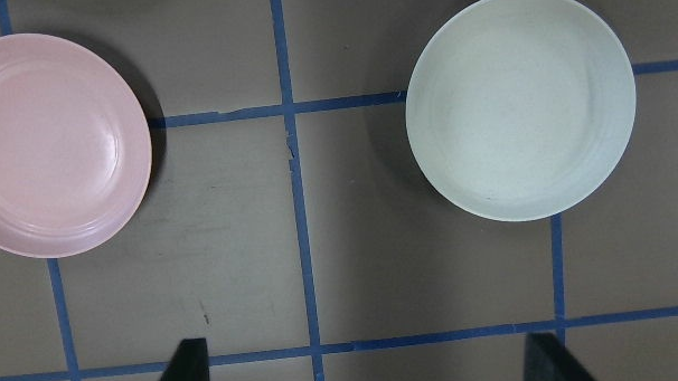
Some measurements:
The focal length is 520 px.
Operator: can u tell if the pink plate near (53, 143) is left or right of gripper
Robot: Left for the pink plate near (53, 143).
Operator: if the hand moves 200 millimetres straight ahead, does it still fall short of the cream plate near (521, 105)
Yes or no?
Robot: yes
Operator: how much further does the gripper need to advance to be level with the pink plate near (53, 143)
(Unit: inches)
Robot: I'd say 12.6 inches.
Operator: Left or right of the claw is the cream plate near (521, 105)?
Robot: Going by the photo, right.
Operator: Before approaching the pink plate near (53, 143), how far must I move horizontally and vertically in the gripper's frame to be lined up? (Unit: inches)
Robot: Move 10.3 inches to the left and 1.5 inches up.
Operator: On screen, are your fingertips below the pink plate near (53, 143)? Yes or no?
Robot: Yes.
